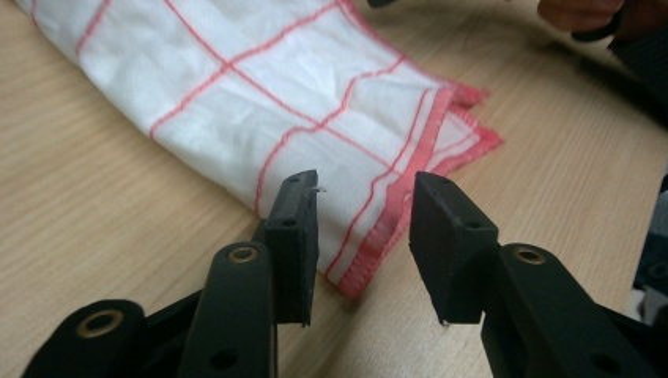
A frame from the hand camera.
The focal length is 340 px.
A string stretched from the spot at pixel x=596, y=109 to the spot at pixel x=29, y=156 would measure 28.8cm.
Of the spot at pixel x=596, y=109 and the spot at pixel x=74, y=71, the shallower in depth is the spot at pixel x=74, y=71.
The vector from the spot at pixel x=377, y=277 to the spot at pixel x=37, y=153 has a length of 13.9cm.
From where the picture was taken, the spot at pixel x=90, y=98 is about 14.9cm away.
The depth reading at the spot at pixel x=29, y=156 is 13.0cm.
